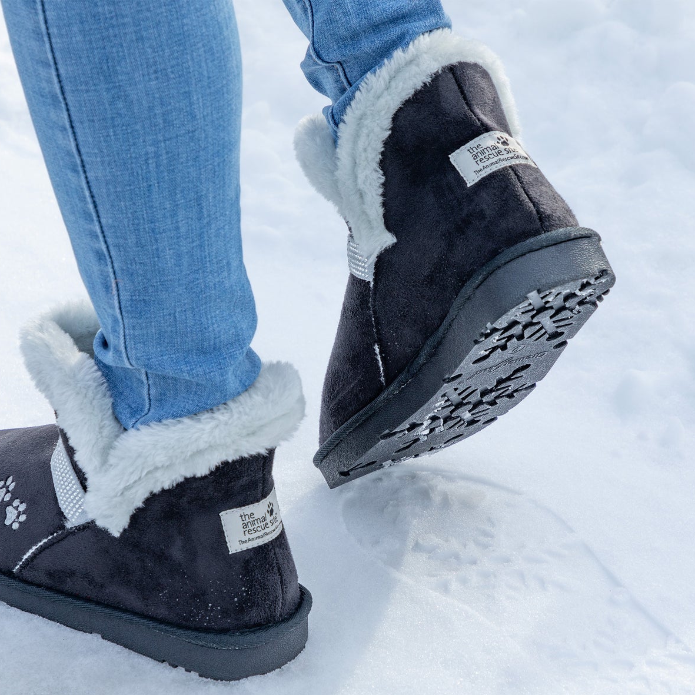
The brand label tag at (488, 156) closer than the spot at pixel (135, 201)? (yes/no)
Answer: No.
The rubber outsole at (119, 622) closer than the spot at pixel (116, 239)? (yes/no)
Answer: No.
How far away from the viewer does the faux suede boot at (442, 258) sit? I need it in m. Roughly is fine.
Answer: 0.82 m.
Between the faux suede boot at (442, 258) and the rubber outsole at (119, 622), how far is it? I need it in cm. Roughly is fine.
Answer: 31 cm.
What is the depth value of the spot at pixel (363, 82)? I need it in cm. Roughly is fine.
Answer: 82 cm.
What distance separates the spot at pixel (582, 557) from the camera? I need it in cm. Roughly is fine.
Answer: 93 cm.
